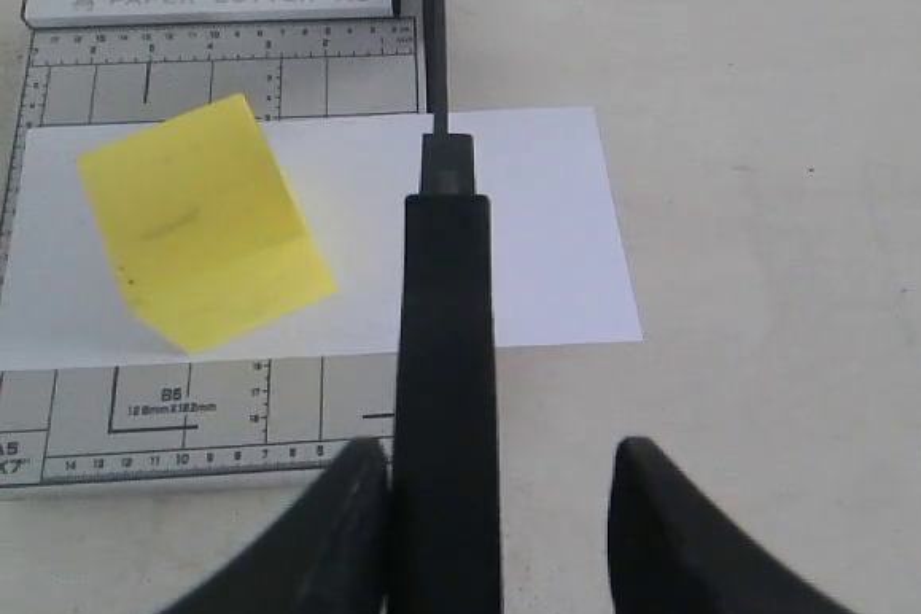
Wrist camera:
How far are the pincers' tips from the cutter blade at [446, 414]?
around 1.6 centimeters
